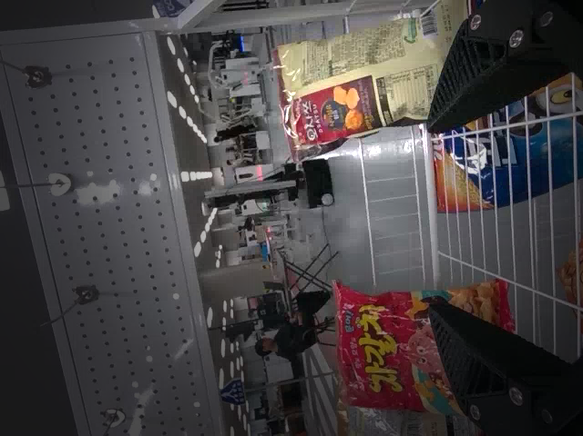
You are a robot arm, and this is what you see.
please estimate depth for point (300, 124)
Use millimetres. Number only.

462

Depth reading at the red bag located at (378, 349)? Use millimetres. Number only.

456

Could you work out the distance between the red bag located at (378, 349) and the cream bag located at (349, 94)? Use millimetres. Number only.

319

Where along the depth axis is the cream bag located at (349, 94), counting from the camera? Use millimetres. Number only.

418

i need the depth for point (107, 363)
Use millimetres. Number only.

477

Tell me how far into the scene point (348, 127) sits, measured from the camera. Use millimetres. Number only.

433

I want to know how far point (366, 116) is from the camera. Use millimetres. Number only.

417

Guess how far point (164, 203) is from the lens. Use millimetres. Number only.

459

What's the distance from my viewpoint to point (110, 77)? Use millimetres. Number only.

431

